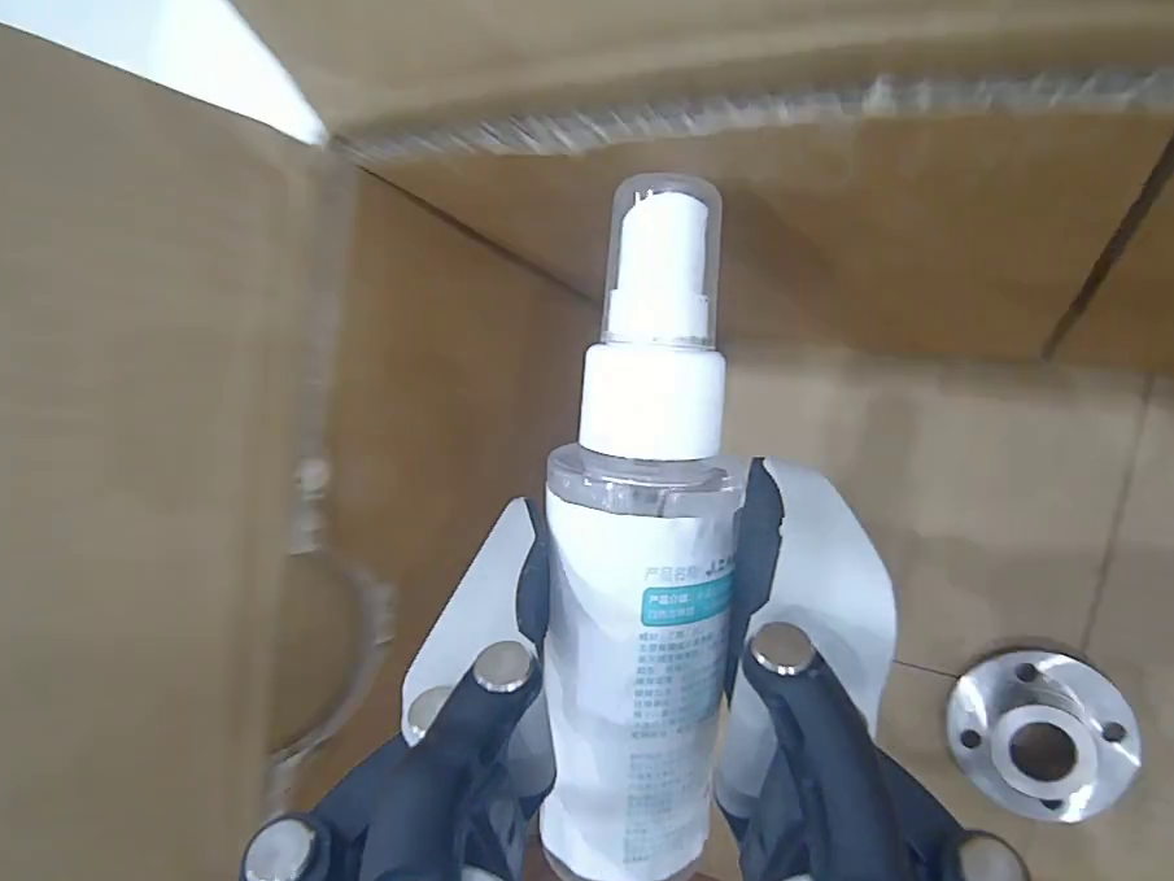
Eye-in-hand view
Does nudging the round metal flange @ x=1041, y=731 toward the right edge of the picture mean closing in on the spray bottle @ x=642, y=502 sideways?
no

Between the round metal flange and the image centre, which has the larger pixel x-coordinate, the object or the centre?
the object

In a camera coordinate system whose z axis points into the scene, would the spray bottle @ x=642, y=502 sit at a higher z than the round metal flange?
no

